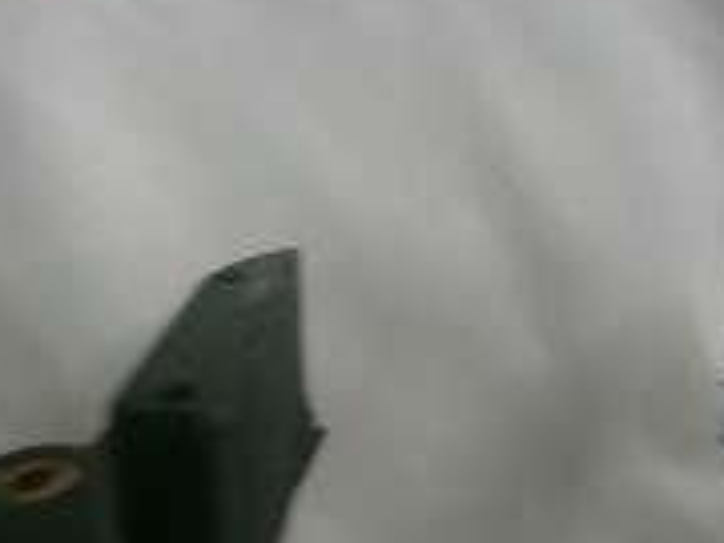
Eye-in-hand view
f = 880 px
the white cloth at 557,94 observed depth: 215 millimeters
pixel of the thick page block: can't see any thick page block
